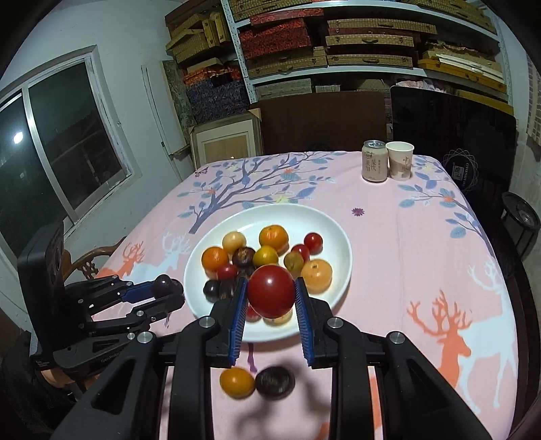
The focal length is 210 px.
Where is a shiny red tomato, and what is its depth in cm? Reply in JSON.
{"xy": [271, 291], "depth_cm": 10.6}
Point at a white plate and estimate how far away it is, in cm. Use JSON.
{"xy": [338, 233], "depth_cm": 31.1}
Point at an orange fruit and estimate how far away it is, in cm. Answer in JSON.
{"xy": [236, 382], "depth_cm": 17.6}
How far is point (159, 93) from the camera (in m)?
1.191
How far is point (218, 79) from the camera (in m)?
1.353
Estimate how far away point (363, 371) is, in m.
0.052
